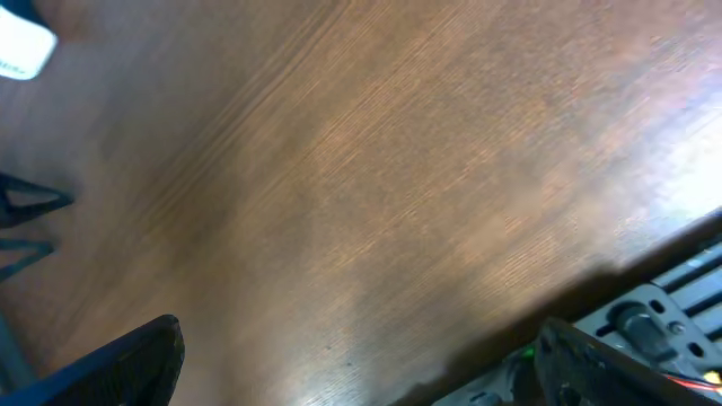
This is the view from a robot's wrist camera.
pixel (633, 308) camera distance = 25.1 centimetres
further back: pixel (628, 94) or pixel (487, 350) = Pixel (487, 350)
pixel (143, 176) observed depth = 44.3 centimetres
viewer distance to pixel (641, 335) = 25.0 centimetres
